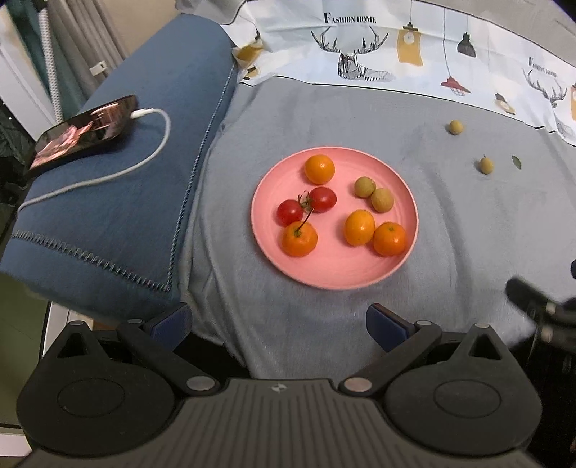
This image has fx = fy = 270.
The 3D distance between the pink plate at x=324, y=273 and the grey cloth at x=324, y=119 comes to 27.2 cm.
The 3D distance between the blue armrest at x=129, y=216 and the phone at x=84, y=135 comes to 11.3 cm.
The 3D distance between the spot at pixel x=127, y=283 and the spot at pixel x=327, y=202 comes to 23.5 cm.
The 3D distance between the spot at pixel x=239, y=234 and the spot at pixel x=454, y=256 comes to 27.2 cm.
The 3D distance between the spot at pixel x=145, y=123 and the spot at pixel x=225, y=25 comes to 37.8 cm.
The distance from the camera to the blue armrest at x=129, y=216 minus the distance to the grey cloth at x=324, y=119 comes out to -19.4 cm.
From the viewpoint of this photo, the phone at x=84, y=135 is 21.2 cm away.
